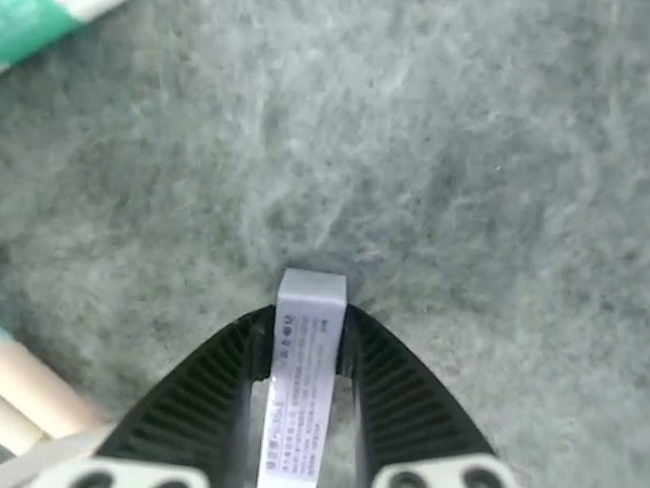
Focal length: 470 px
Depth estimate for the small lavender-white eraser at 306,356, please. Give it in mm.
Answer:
116 mm
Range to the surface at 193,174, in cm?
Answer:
11.5 cm
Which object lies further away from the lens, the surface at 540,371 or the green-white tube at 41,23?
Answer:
The surface at 540,371
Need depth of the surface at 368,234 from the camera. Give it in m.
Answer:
0.118 m
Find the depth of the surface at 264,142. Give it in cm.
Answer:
11.2 cm
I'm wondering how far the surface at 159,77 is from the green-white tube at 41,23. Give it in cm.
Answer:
2.4 cm
